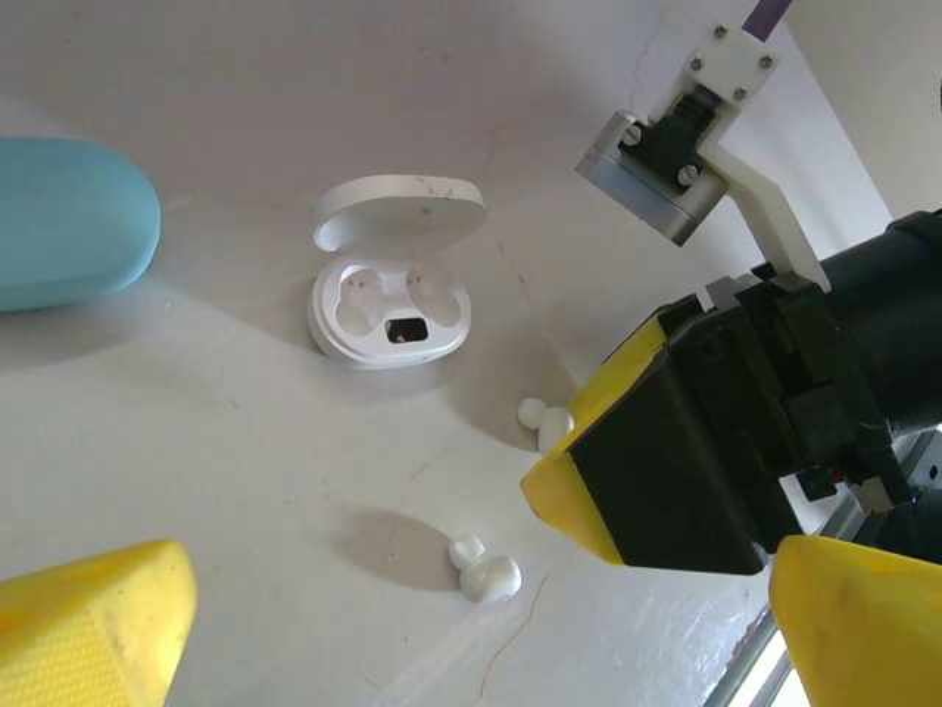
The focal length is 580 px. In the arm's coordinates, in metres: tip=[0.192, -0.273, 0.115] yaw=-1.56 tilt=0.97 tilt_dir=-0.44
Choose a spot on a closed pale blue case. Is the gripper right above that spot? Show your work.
Closed pale blue case: pixel (59, 221)
Spot straight below the gripper: (301, 580)
Error right in the image ≈ -0.079 m
Error up in the image ≈ 0.085 m
Image right, in the arm's axes = (cos(yaw), sin(yaw)) = (cos(-1.56), sin(-1.56)) = (0.011, -1.000)
Image up, in the arm's axes = (-sin(yaw), cos(yaw)) = (1.000, 0.011)
Move = error right · image right + error up · image up = -0.079 · (0.011, -1.000) + 0.085 · (1.000, 0.011) = (0.084, 0.080) m
New position = tip + move = (0.192, -0.273) + (0.084, 0.080) = (0.276, -0.193) m
Length of the move = √(0.084² + 0.080²) = 0.116 m
Lined up (within 0.02 m)? 0.116 ≥ 0.02, so no
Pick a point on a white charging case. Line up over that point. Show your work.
White charging case: pixel (390, 302)
Spot straight below the gripper: (301, 580)
Error right in the image ≈ 0.015 m
Error up in the image ≈ 0.089 m
Image right, in the arm's axes = (cos(yaw), sin(yaw)) = (cos(-1.56), sin(-1.56)) = (0.011, -1.000)
Image up, in the arm's axes = (-sin(yaw), cos(yaw)) = (1.000, 0.011)
Move = error right · image right + error up · image up = 0.015 · (0.011, -1.000) + 0.089 · (1.000, 0.011) = (0.089, -0.014) m
New position = tip + move = (0.192, -0.273) + (0.089, -0.014) = (0.281, -0.287) m
Length of the move = √(0.089² + (-0.014)²) = 0.090 m
Lined up already (within 0.02 m)? 0.090 ≥ 0.02, so no
